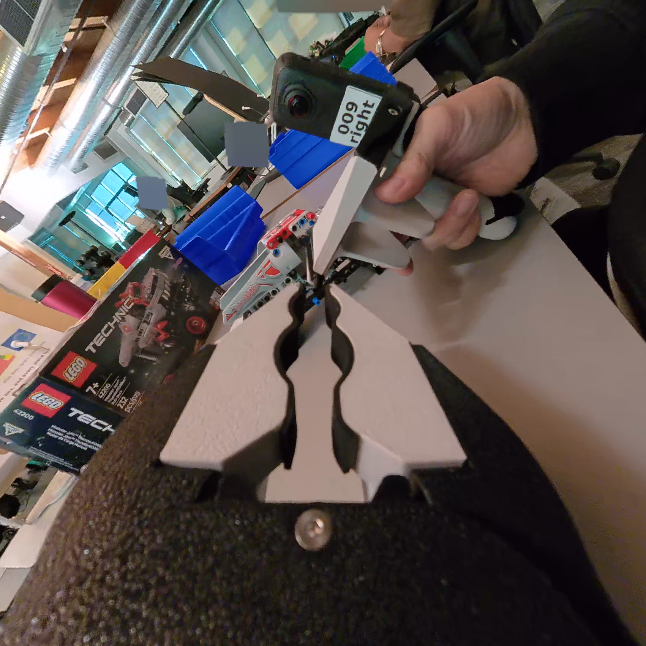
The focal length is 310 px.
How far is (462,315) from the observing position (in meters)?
0.206

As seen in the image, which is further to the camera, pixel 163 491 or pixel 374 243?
pixel 374 243

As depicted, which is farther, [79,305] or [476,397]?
[79,305]

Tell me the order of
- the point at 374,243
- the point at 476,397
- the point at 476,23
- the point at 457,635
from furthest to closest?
the point at 476,23 > the point at 374,243 > the point at 476,397 > the point at 457,635

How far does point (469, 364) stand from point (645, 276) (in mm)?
90

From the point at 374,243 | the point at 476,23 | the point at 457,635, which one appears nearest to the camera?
the point at 457,635

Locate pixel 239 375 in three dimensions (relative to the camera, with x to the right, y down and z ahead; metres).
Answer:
(-0.023, 0.015, 0.084)

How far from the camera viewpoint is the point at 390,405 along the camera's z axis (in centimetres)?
7.7

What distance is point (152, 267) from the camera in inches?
17.44

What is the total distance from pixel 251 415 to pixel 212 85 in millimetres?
1441

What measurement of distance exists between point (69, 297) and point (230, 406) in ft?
2.174

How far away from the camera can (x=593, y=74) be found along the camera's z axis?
19.4cm

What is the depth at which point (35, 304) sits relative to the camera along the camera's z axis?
0.448 m

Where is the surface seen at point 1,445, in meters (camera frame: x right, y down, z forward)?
(-0.332, 0.126, 0.308)

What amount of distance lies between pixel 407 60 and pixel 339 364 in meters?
1.091

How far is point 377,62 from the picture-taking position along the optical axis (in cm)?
55.0

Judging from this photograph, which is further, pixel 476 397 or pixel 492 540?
pixel 476 397

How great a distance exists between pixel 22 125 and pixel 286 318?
5819mm

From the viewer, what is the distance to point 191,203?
424.6 cm

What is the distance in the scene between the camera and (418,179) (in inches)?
6.55

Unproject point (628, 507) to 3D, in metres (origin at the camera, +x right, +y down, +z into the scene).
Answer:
(0.107, 0.065, 0.111)

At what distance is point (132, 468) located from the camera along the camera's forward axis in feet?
0.203

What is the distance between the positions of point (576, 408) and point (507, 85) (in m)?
0.196
